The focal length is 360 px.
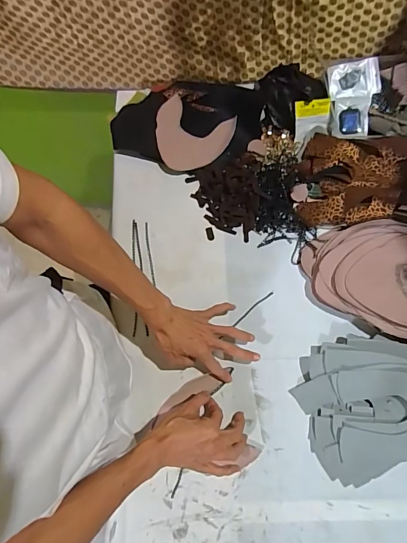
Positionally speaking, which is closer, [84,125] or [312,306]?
[312,306]

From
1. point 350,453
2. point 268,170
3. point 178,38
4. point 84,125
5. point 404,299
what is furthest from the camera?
point 84,125

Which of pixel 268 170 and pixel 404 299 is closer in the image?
pixel 404 299

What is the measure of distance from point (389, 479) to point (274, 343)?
0.276 meters

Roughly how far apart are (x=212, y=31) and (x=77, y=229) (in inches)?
25.80

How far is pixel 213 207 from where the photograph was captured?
73.1 centimetres

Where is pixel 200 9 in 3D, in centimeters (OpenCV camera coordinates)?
(-0.6, -55.3, 75.8)

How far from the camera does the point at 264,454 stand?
0.590 metres

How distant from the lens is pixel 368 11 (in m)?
0.746

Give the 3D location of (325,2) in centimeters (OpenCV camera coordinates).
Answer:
(25.0, -55.1, 73.3)

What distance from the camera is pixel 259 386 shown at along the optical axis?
2.053 feet

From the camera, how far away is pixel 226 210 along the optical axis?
0.720 m

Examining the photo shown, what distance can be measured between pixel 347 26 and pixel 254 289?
61.3 centimetres

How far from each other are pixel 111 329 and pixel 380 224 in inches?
20.44

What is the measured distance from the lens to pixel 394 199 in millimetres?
630

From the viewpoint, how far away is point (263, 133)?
2.489 feet

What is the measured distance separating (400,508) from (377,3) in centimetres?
93.2

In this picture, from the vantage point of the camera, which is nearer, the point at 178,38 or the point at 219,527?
the point at 219,527

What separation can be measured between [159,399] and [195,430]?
0.395ft

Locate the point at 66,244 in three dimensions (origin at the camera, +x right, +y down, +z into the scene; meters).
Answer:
(-0.154, -0.031, 0.403)

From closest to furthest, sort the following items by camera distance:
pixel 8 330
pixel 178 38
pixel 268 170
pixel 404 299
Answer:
pixel 8 330 → pixel 404 299 → pixel 268 170 → pixel 178 38

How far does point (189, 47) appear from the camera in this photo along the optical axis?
843mm

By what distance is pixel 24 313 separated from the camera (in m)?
0.325
